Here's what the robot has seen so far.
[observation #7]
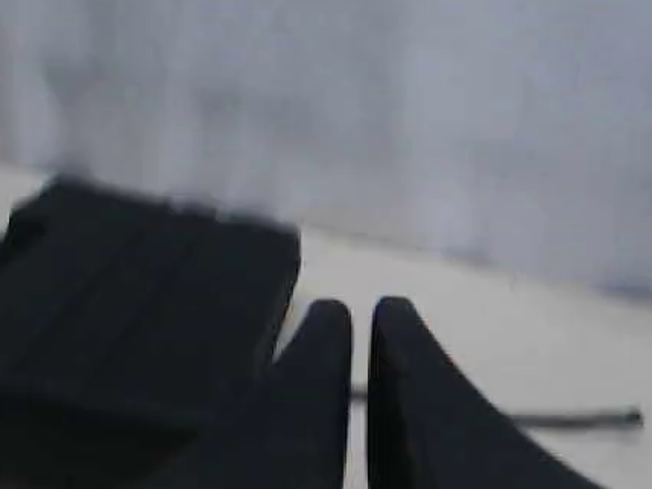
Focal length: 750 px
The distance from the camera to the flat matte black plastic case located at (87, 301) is 448 mm.
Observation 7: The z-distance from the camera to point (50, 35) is 690 mm.
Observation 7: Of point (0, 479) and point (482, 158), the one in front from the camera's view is point (0, 479).
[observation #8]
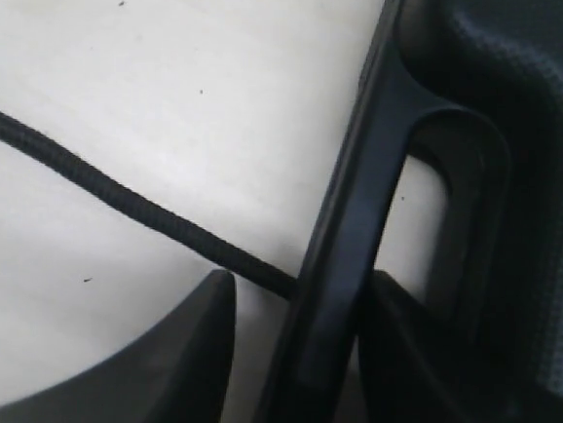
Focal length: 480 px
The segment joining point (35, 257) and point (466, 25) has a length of 127 mm.
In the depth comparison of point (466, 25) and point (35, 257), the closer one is point (466, 25).
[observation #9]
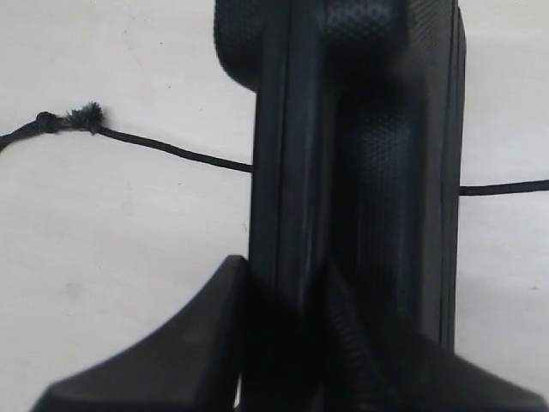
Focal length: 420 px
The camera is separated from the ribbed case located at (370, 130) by 124 mm.
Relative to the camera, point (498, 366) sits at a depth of 280 mm.
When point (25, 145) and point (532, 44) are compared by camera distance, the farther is point (25, 145).
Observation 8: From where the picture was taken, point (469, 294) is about 118 mm away.
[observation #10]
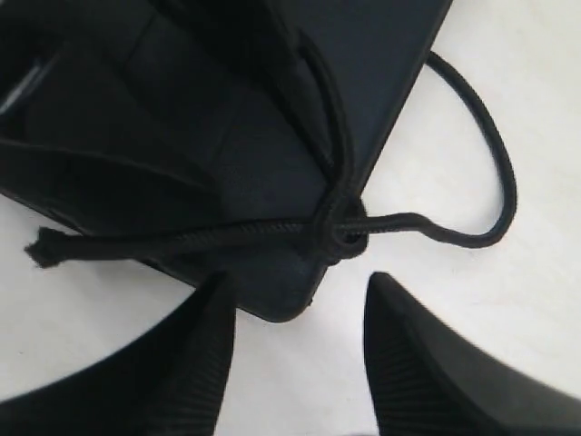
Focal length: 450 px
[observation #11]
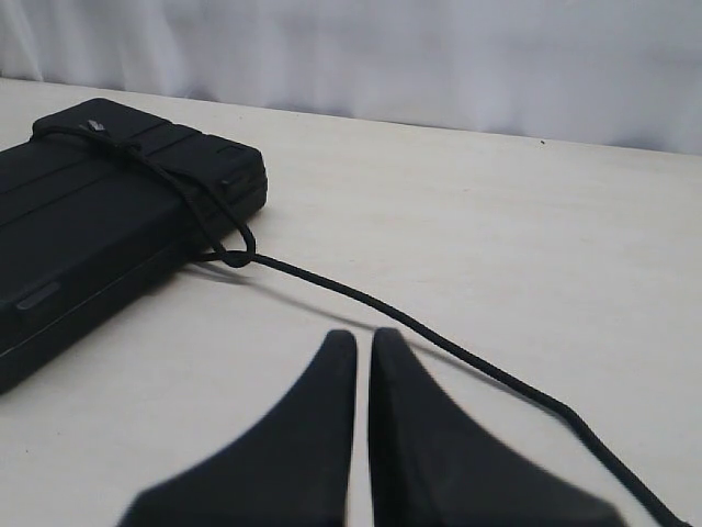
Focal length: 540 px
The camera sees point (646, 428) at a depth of 337 mm.
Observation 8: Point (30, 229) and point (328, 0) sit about 119 mm from each other.
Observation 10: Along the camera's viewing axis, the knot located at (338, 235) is 192 mm out.
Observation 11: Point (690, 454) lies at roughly 323 mm from the camera.
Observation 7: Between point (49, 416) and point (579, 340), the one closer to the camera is point (49, 416).
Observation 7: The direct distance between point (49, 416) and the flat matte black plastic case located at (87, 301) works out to 92 mm.
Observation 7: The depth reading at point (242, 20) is 653 mm.
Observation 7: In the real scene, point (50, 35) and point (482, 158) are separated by 415 mm, point to point.
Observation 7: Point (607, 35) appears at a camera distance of 608 mm.
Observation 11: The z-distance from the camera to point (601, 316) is 422 mm.
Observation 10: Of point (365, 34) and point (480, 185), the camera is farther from point (480, 185).
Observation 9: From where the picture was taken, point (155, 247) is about 357 mm away.
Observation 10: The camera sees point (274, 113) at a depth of 199 mm.
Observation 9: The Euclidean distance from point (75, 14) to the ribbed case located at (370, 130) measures 369 mm.
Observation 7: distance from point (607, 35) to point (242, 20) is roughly 312 mm
